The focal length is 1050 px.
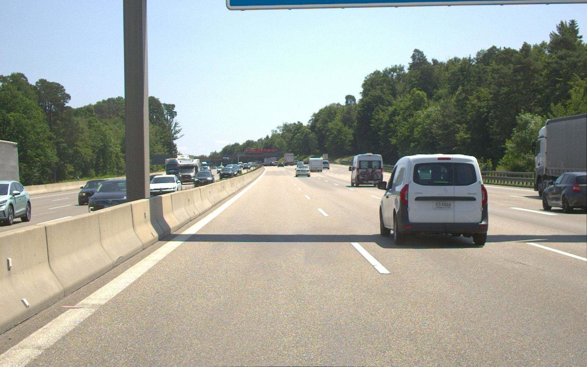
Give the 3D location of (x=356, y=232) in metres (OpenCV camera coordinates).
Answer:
(1.52, 1.21, 24.29)

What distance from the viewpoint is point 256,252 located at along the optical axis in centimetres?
1838

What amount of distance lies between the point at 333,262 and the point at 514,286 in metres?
3.90

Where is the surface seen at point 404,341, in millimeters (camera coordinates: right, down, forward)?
(996, 1407, 9202)

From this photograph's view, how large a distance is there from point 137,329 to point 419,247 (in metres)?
10.3

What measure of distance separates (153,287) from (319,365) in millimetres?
5371

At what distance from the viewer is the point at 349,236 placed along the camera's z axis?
73.8 ft

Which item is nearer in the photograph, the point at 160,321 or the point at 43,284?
the point at 160,321

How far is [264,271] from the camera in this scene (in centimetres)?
1517

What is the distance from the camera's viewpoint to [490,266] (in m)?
15.9

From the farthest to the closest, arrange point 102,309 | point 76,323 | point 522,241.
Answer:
point 522,241 → point 102,309 → point 76,323

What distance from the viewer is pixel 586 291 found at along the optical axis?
12.8m

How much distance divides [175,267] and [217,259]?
4.25 feet

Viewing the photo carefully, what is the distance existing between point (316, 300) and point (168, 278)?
282cm

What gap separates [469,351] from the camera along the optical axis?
863 centimetres

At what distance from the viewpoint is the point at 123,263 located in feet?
52.1

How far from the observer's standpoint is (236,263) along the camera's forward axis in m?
16.3

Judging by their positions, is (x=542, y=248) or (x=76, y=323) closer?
(x=76, y=323)

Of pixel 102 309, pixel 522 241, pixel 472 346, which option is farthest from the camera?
pixel 522 241

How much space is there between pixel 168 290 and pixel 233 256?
4.98 metres

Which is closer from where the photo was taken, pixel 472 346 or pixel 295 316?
pixel 472 346

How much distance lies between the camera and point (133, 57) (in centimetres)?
2491

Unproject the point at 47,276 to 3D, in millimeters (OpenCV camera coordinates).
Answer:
(-2665, 1049, 11454)
